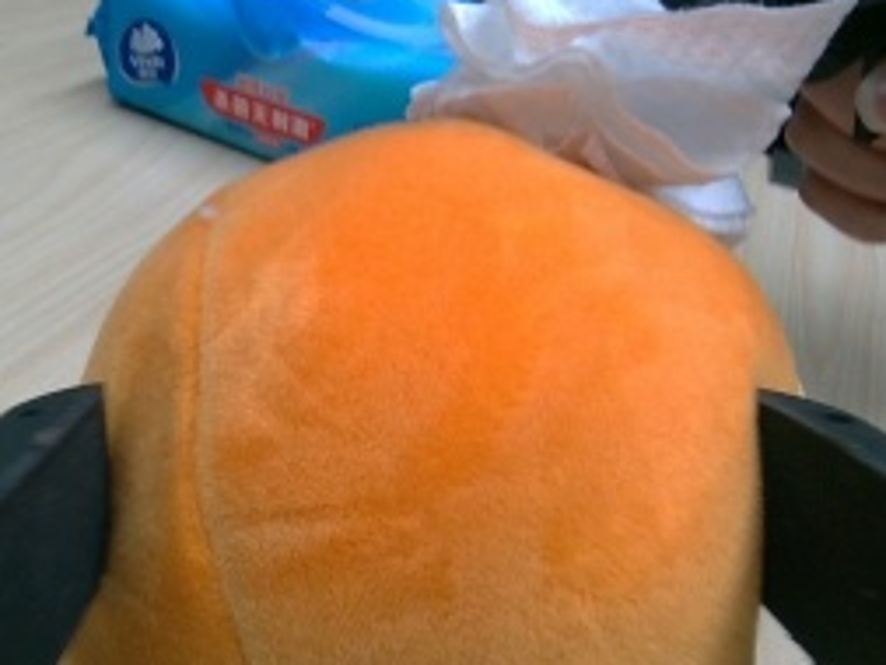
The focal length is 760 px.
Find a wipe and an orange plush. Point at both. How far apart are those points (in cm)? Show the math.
Wipe: at (646, 89), depth ≈ 11.4 cm
Orange plush: at (435, 358), depth ≈ 8.1 cm
Offset across the image ≈ 5.4 cm
Depth offset = 11.4 - 8.1 = 3.3 cm
Total distance = √(offset across the image² + depth offset²) = √(5.4² + 3.3²) = 6.3 cm
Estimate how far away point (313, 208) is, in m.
0.090
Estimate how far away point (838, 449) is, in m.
0.077
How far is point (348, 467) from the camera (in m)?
0.079
